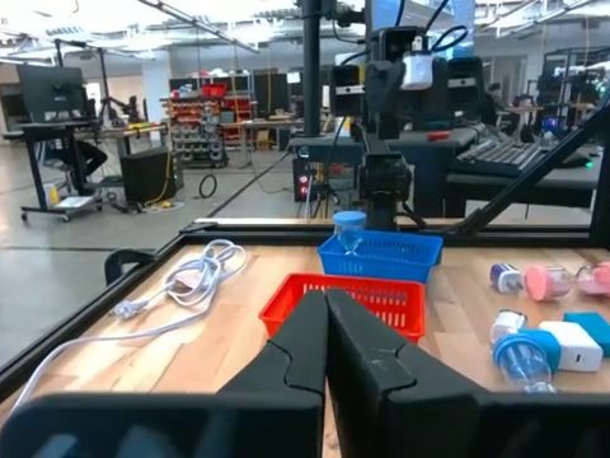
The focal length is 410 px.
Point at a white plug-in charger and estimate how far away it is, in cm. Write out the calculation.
Position in the image: (581, 351)
Edge pixels: (563, 322), (586, 370)
Apparent size = sqrt((586 - 563)**2 + (370 - 322)**2) = 53 px
True size ~ 4.7 cm
Depth = focal length * true size / apparent size = 410 * 4.7 / 53 = 36.4 cm
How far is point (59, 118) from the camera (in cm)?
353.8
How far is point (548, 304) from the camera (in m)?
0.496
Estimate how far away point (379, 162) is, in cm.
66.8
